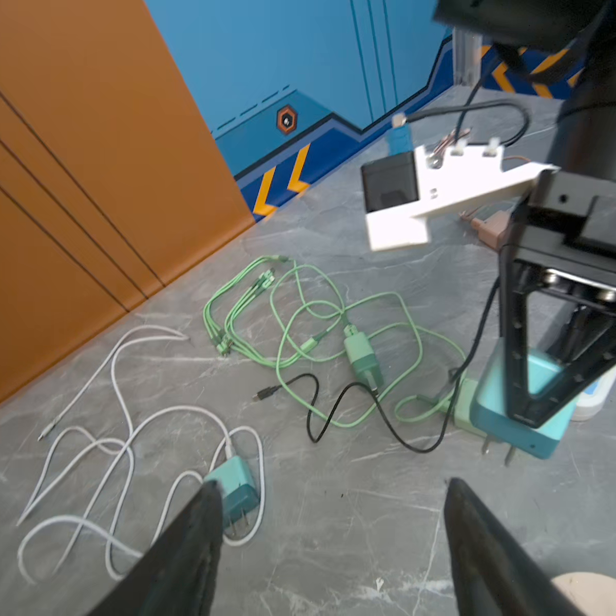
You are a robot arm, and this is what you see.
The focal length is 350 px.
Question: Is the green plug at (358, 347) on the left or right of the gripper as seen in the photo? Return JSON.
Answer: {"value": "right"}

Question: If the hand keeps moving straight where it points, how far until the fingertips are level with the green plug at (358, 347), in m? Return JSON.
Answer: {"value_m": 0.242}

